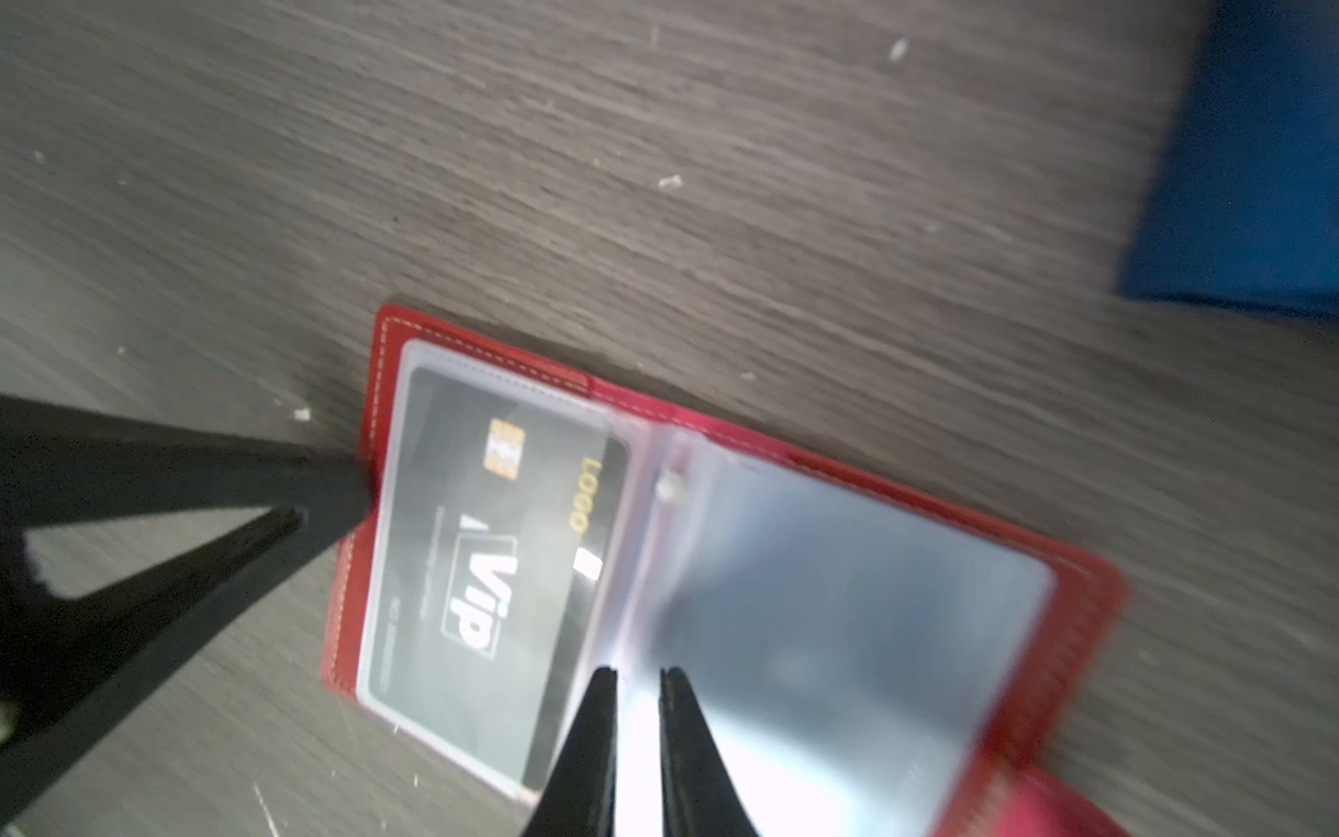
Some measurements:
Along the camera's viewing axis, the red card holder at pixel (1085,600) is 8.3 cm out.
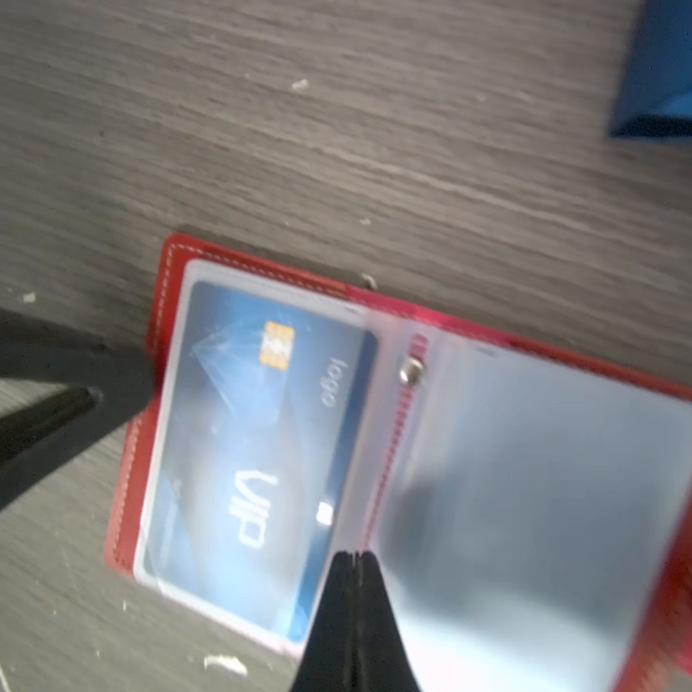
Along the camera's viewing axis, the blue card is 10.7 cm out.
